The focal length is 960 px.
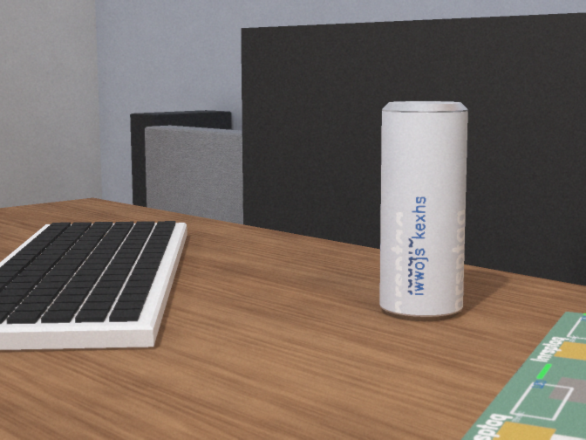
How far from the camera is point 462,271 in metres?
0.602

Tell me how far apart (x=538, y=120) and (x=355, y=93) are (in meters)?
0.258

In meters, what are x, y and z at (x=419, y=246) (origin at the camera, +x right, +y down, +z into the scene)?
(0.077, 0.016, 0.584)

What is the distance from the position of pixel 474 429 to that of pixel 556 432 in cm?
2.6

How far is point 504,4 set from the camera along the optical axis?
2818 millimetres

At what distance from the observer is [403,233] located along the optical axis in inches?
23.12

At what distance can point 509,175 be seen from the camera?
1.017m

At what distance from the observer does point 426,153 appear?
0.575m

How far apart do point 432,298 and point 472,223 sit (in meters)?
0.486

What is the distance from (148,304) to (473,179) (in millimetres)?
556

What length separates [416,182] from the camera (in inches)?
22.79

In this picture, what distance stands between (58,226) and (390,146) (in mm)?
378

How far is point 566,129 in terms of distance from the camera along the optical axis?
96.2 centimetres

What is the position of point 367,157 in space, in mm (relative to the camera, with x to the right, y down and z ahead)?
(90, -76, 1162)

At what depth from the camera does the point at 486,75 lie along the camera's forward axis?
1.025 metres

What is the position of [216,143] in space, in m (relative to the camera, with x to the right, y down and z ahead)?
(-0.158, -0.158, 1.991)

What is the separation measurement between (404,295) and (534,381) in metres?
0.232

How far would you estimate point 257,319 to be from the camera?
1.971 ft
